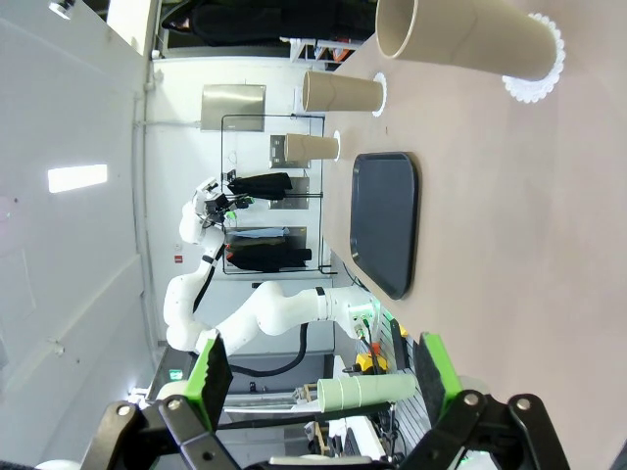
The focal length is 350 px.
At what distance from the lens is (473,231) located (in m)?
0.409

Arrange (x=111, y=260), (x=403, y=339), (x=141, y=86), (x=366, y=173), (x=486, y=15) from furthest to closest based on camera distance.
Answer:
(x=141, y=86)
(x=111, y=260)
(x=403, y=339)
(x=366, y=173)
(x=486, y=15)

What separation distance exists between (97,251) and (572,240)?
10.988 ft

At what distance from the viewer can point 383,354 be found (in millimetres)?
1089

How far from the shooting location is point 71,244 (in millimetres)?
2276

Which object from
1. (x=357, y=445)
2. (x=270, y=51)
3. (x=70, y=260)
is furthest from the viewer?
(x=270, y=51)

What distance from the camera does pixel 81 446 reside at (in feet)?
6.516

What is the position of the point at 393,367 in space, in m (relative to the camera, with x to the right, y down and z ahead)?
(0.240, 0.374, 1.021)

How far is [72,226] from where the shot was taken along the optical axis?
2292 millimetres

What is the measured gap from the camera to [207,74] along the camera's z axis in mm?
3906

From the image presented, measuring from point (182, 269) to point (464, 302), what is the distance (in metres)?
4.347

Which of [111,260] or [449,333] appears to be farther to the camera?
[111,260]

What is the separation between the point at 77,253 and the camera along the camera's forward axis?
2.400 meters

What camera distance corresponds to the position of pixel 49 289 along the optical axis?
1.930 metres

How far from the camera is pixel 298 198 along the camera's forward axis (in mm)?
4382

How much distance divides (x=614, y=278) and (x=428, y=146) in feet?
1.176

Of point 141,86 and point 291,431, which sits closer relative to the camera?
point 291,431

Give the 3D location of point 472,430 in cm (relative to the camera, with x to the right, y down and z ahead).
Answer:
(4.3, 5.1, 8.1)

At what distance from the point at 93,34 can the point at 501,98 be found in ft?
10.380

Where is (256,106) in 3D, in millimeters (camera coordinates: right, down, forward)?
(-729, -1727, 4113)

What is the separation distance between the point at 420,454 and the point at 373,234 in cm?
70.2

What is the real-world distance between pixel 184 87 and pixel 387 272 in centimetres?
415.3

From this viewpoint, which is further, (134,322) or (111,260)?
(134,322)
